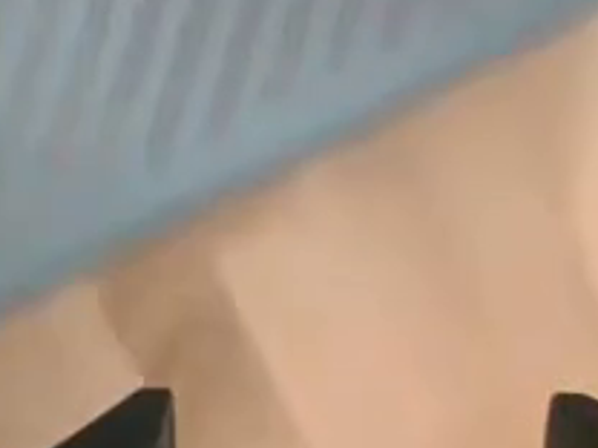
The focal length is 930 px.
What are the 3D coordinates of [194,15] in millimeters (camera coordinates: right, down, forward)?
(-27, -54, 246)

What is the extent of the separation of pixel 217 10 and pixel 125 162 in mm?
46

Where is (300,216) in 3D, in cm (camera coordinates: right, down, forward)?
(0.0, -0.2, 38.6)

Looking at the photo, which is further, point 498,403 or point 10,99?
point 498,403

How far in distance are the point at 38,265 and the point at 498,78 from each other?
0.771ft

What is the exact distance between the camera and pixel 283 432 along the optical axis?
378 millimetres

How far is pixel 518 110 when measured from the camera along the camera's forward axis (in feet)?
1.323

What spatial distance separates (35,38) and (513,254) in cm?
23.2

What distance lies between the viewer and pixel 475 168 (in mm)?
399

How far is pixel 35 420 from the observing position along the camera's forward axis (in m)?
0.361

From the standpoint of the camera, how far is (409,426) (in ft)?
1.268

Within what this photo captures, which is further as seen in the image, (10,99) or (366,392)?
(366,392)

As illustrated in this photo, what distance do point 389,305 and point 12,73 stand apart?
200 mm

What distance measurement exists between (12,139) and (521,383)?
9.70 inches

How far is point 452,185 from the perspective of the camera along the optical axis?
0.397 meters

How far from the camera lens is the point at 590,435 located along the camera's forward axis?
0.098 metres

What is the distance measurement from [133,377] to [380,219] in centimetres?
12.1

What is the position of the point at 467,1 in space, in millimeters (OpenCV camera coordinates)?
(45, -60, 258)

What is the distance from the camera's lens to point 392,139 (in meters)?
0.395

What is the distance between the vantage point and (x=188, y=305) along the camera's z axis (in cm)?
37.4
